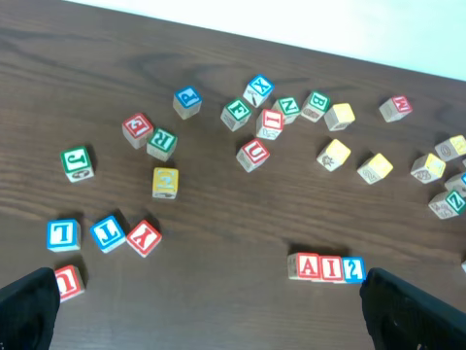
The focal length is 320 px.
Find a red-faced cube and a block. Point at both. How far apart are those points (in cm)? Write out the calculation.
Red-faced cube: at (137, 125), depth ≈ 41.0 cm
Block: at (63, 228), depth ≈ 35.0 cm
Gap in the image plane ≈ 14.2 cm
Depth gap = 41.0 - 35.0 = 6.0 cm
Distance = √(gap in the image plane² + depth gap²) = √(14.2² + 6.0²) = 15.4 cm
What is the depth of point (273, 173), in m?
0.46
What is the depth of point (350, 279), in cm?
38.8
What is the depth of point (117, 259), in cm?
37.7
